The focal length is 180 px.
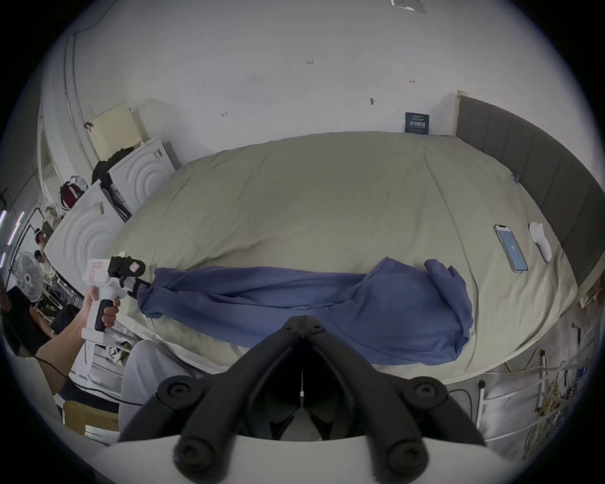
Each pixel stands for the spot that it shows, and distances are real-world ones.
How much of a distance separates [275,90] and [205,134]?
0.643m

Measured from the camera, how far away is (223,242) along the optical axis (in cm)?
40.9

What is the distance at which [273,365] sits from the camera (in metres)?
0.062

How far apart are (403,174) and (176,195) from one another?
94.9 centimetres

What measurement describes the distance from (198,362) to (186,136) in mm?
1569

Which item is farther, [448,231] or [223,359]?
[448,231]

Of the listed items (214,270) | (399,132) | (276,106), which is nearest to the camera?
(214,270)

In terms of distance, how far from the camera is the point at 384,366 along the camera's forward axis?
19.3 centimetres

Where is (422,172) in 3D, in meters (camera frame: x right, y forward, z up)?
(0.388, 0.467, 0.224)

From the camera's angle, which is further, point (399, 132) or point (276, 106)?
point (276, 106)

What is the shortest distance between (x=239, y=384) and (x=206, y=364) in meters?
0.329

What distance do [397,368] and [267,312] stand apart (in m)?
0.207

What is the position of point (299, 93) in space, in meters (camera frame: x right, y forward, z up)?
(-0.022, 0.846, 0.907)

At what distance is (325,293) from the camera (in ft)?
0.843

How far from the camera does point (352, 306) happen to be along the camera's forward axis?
0.225m

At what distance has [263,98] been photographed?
0.885m

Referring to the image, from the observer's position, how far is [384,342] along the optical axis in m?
0.186

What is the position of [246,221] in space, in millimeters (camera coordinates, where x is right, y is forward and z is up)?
(-146, 446, 55)

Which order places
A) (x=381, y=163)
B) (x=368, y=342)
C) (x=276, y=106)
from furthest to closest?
(x=276, y=106) > (x=381, y=163) > (x=368, y=342)

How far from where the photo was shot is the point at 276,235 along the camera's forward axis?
0.389 metres

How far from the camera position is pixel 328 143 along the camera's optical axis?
0.754 m

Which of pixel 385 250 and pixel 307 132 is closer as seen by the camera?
pixel 385 250

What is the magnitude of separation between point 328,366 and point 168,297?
1.109 feet
